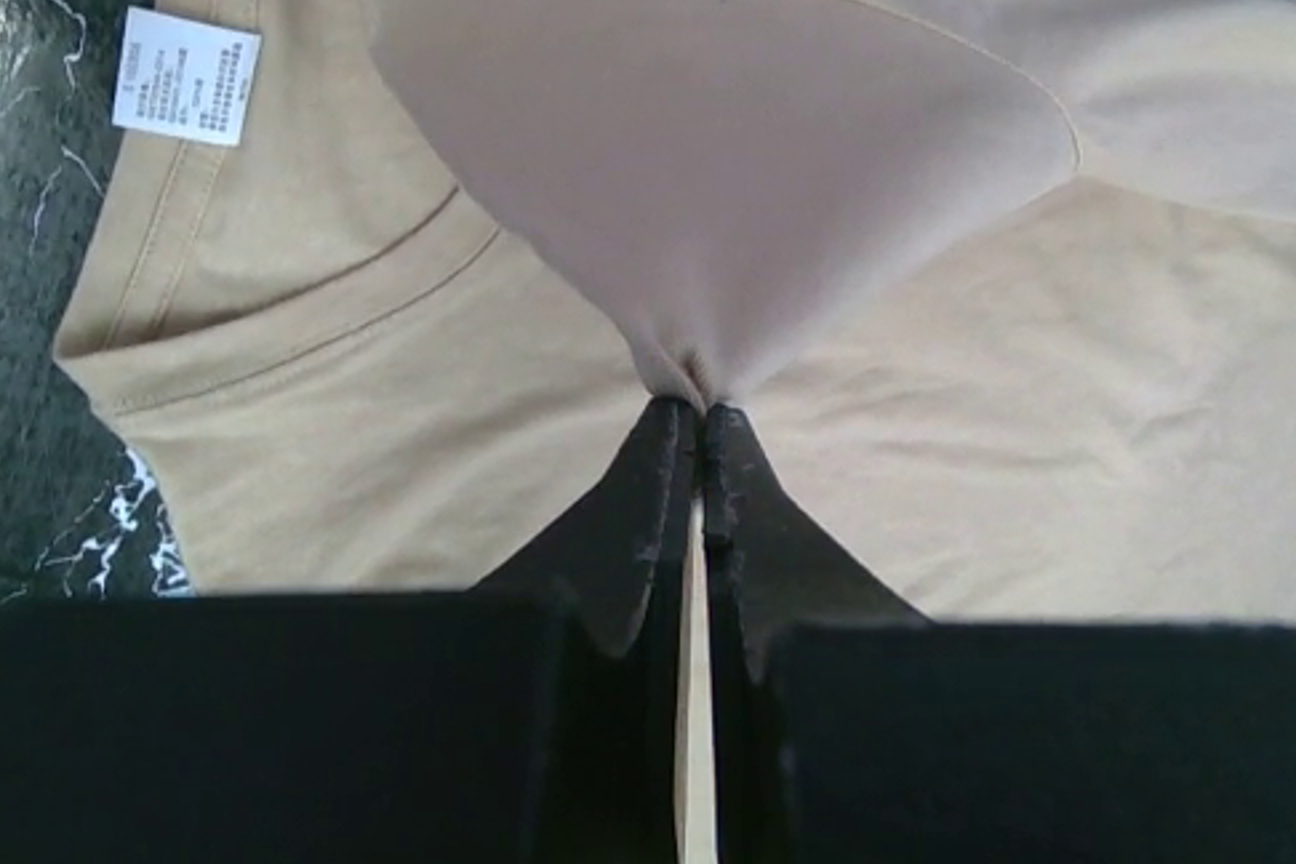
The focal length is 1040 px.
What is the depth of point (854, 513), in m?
0.415
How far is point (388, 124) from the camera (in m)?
0.299
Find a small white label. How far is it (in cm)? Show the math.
Position in the image: (188, 70)
Endpoints: (173, 134), (195, 21)
Size in the image = √((195 − 173)² + (134 − 21)²) = 115 px
True size ≈ 3.0 cm
Depth = focal length × true size / size in the image = 1040 × 3.0 / 115 = 27.1 cm
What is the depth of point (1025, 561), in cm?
46.6
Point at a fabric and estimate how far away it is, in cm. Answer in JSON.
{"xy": [1076, 249], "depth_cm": 43.0}
